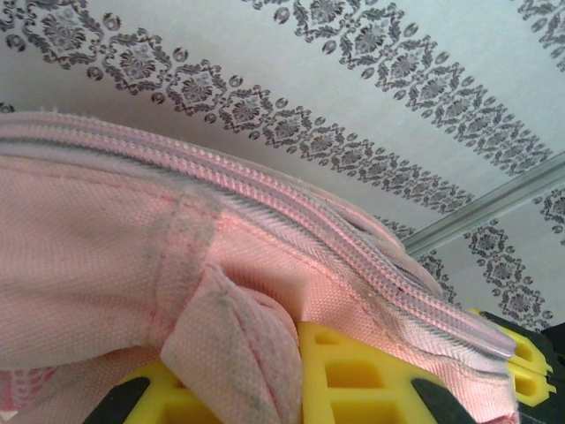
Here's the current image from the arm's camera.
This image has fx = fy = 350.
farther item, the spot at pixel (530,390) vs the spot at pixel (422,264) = The spot at pixel (422,264)
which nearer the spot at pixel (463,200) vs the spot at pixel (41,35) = The spot at pixel (41,35)
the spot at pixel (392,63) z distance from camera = 0.37 meters
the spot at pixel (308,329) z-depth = 0.09 meters
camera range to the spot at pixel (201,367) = 0.06 meters
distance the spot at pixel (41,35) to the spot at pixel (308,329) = 0.33 meters
